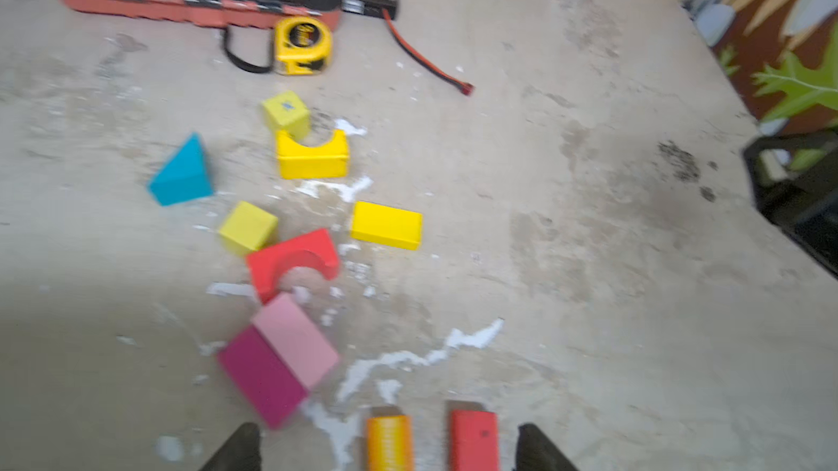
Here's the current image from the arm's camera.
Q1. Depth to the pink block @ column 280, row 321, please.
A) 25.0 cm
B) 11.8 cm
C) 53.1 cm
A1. A

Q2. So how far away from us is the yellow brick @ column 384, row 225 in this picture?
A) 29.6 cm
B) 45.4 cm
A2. A

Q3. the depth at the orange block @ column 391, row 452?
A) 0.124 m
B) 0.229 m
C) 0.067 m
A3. B

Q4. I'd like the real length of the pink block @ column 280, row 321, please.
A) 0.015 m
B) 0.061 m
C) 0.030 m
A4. B

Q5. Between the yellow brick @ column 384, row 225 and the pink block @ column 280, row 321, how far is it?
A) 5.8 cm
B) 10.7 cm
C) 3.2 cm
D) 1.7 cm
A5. B

